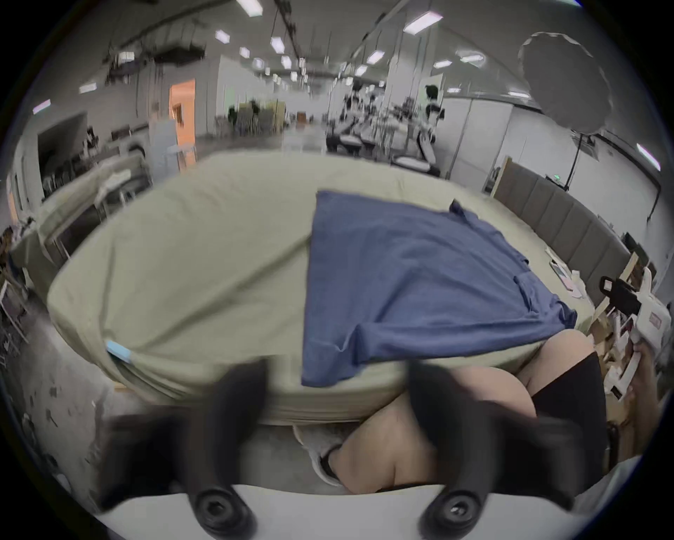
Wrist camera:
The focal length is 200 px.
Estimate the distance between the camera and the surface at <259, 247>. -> 31.0 centimeters
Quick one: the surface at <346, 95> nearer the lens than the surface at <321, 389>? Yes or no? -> no
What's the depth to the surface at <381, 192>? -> 61.6 centimeters
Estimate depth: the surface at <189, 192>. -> 46.9 centimeters
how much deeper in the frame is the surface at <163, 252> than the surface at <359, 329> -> 5.5 centimeters
